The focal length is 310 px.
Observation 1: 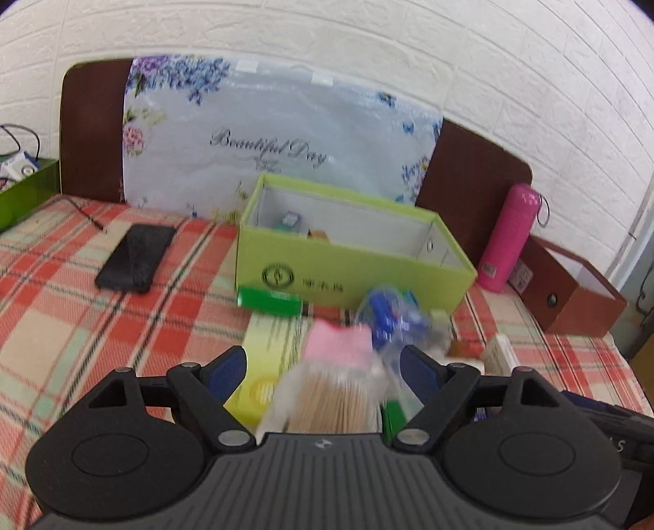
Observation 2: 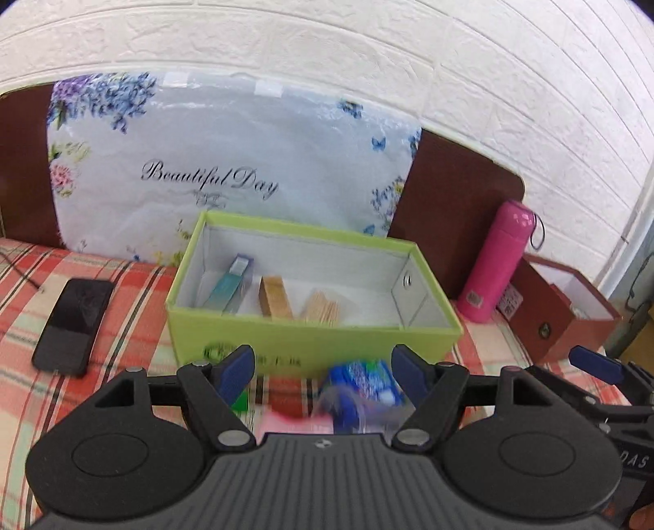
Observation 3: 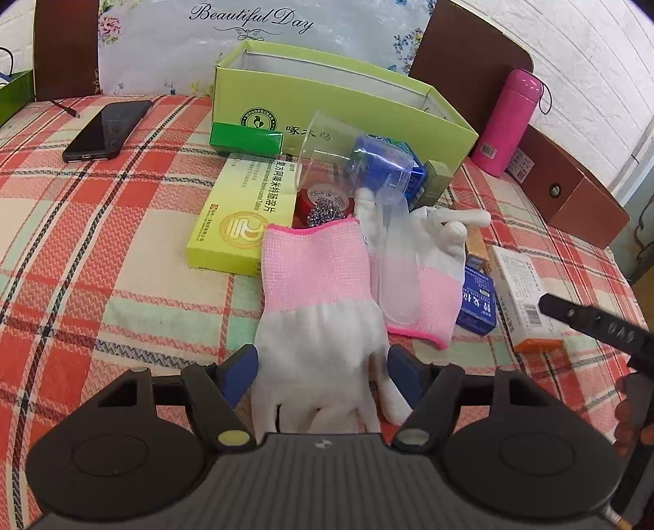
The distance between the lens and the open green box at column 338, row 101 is 25 centimeters.
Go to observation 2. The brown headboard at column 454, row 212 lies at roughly 40 centimeters from the camera.
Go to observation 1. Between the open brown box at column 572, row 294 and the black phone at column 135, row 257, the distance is 65 centimeters.
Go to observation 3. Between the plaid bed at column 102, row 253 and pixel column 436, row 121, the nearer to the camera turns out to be the plaid bed at column 102, row 253.
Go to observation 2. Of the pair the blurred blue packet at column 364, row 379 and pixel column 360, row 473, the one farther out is the blurred blue packet at column 364, row 379.
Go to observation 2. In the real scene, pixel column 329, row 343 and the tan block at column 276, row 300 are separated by 10 centimeters, point to point.
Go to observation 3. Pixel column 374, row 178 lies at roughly 25 centimeters from the camera.
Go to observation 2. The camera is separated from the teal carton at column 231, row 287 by 32 centimeters.
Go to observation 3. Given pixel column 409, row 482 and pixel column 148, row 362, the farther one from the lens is pixel column 148, row 362.
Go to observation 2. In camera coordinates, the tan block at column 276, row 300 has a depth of 33 centimeters.
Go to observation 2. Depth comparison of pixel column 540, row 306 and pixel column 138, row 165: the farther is pixel column 540, row 306.
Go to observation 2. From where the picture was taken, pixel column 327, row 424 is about 22 centimeters away.
